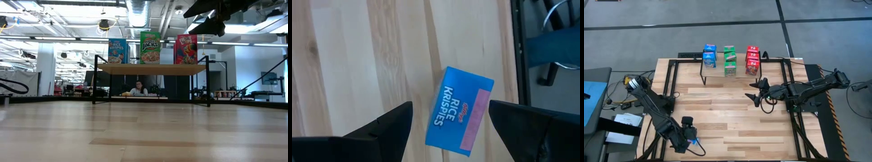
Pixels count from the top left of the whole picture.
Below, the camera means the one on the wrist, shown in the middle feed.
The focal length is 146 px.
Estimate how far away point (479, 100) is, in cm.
13.1
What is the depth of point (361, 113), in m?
0.25
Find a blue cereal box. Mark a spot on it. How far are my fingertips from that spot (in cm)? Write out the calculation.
Where the fingertips would meet: at (451, 108), depth ~ 11.0 cm
Blue cereal box: at (459, 111), depth ~ 13.0 cm
Forward = object depth - fingertip depth = 13.0 - 11.0 = 2.0 cm
Right of the fingertips ~ 1.0 cm
Down from the fingertips ~ 0.7 cm
Total distance = sqrt(forward**2 + right**2 + down**2) = sqrt(2.0**2 + 1.0**2 + 0.7**2) = 2.3 cm
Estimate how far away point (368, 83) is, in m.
0.24
